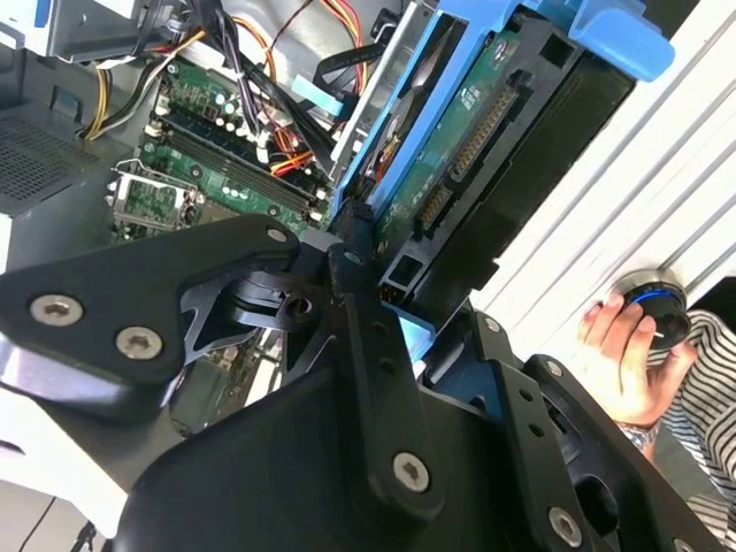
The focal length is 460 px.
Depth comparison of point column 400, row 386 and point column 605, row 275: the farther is point column 605, row 275.
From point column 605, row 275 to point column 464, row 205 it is 40.5 centimeters.
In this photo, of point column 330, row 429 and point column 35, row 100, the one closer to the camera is point column 330, row 429.
